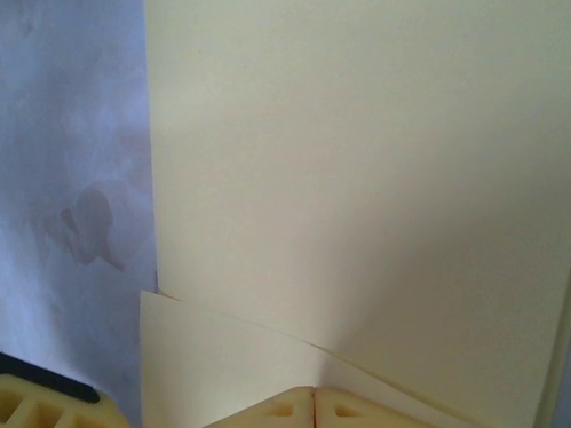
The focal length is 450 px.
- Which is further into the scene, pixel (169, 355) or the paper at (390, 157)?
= pixel (169, 355)
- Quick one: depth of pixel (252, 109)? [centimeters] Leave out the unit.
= 9.6
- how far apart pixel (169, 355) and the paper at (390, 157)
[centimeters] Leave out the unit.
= 9.1
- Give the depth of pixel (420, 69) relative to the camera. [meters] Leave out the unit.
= 0.070
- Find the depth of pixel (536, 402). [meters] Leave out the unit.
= 0.062
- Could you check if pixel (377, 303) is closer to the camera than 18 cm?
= yes
